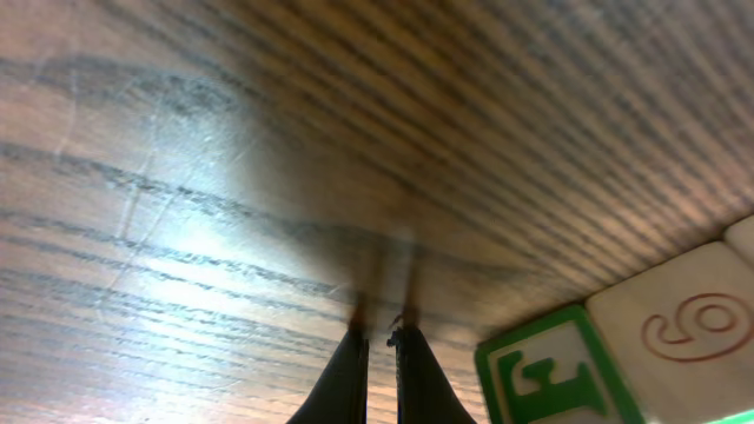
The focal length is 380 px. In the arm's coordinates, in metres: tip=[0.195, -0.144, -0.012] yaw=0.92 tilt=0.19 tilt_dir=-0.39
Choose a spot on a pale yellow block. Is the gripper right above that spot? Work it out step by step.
Pale yellow block: at (674, 316)
Where the gripper would land: (374, 342)
Gap right in the image ≈ 0.059 m
Gap up in the image ≈ 0.023 m
Image right, in the arm's axes = (cos(yaw), sin(yaw)) = (cos(0.92), sin(0.92)) = (0.606, 0.796)
Image up, in the arm's axes = (-sin(yaw), cos(yaw)) = (-0.796, 0.606)
Move = gap right × image right + gap up × image up = 0.059 × (0.606, 0.796) + 0.023 × (-0.796, 0.606) = (0.017, 0.061) m
Target = tip + move = (0.195, -0.144) + (0.017, 0.061) = (0.212, -0.083) m
Length of the move = √(0.017² + 0.061²) = 0.063 m
Lined up (within 0.02 m)? 0.063 ≥ 0.02, so no
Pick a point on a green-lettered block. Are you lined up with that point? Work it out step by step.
Green-lettered block: at (546, 369)
Where the gripper would land: (374, 342)
Gap right in the image ≈ 0.038 m
Gap up in the image ≈ 0.006 m, ignoring height (the point only appears below the landing spot because of the viewpoint)
Image right, in the arm's axes = (cos(yaw), sin(yaw)) = (cos(0.92), sin(0.92)) = (0.606, 0.796)
Image up, in the arm's axes = (-sin(yaw), cos(yaw)) = (-0.796, 0.606)
Move = gap right × image right + gap up × image up = 0.038 × (0.606, 0.796) + 0.006 × (-0.796, 0.606) = (0.018, 0.034) m
Target = tip + move = (0.195, -0.144) + (0.018, 0.034) = (0.213, -0.110) m
Length of the move = √(0.018² + 0.034²) = 0.038 m
Lined up (within 0.02 m)? 0.038 ≥ 0.02, so no
